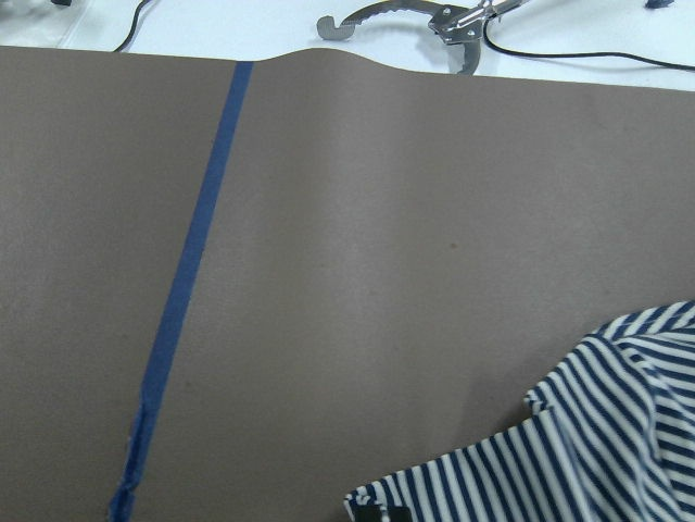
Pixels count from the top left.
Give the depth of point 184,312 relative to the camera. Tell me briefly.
The camera is separated from point 184,312 by 22.1 centimetres.

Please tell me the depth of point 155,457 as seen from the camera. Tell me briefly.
Point 155,457 has a depth from the camera of 19.2 centimetres.

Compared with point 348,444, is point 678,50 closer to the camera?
no

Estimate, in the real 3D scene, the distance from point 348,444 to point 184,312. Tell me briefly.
The vector from point 348,444 to point 184,312 has a length of 9.0 centimetres.

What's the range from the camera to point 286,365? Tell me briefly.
Point 286,365 sits 21.0 centimetres from the camera.

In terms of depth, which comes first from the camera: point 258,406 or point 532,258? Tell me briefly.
Comparing how far point 258,406 and point 532,258 are from the camera, the nearer is point 258,406.

